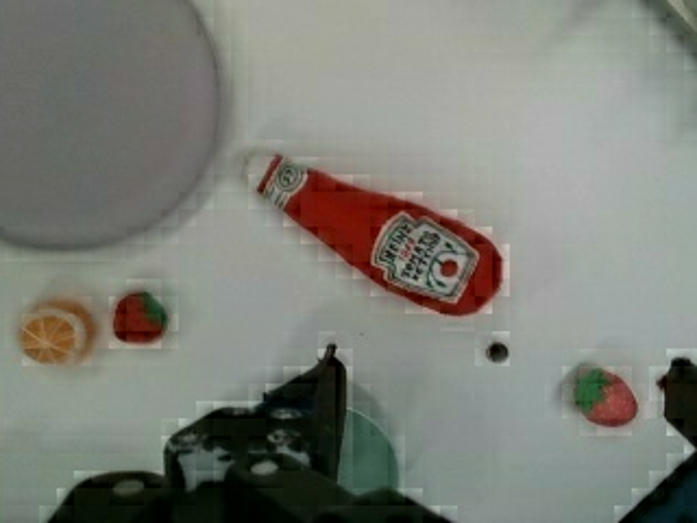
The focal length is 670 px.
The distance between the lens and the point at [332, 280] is 49.1 centimetres.
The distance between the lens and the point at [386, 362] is 49.9 centimetres.
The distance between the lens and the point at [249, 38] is 47.2 centimetres.
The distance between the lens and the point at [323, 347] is 49.6 centimetres.
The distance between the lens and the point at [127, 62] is 44.4 centimetres.
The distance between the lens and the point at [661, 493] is 51.0 centimetres.
